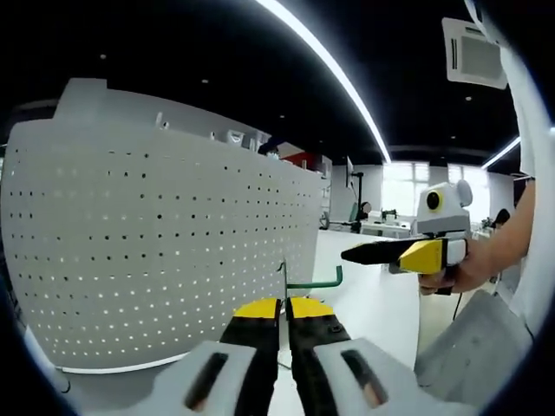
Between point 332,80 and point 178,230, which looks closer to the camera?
point 178,230

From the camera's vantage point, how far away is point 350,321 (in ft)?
1.249

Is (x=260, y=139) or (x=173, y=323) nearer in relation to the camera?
(x=173, y=323)

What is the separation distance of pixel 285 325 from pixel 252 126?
362.1cm

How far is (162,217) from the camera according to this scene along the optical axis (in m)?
0.206

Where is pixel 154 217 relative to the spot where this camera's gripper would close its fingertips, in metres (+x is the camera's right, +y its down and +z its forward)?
(-0.160, -0.043, 0.073)

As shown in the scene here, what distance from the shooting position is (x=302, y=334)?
64 millimetres

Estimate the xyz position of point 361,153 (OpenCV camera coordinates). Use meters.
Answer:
(2.398, -1.732, 4.878)

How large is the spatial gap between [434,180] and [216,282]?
20.791 ft

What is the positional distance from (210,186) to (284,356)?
0.332 metres

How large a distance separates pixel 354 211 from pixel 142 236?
2.261 meters

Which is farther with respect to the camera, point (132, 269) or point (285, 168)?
point (285, 168)

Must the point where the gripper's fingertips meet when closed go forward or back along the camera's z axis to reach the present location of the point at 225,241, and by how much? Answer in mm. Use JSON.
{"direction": "forward", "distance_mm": 167}

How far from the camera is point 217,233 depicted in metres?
0.277

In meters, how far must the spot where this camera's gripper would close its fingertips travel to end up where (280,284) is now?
0.318

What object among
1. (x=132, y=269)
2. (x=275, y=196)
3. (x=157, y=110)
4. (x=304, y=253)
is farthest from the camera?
(x=157, y=110)

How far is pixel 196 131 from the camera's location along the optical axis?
8.232 ft

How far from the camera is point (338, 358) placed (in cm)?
4.5

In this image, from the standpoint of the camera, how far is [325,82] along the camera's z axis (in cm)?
215.6

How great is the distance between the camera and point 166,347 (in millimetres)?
195

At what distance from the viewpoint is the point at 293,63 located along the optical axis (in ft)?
5.876

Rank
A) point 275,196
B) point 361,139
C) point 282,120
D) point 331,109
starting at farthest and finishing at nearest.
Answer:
1. point 361,139
2. point 282,120
3. point 331,109
4. point 275,196

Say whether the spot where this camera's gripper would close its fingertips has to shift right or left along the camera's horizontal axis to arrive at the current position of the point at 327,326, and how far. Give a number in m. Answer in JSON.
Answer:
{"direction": "right", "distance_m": 0.023}

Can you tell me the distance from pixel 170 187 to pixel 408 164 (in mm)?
6257

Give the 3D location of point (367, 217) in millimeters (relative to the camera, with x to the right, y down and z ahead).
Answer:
(2046, 116, 3983)

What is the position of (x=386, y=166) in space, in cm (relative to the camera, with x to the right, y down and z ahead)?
(333.7, -142.8, 496.3)

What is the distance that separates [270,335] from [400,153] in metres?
5.847
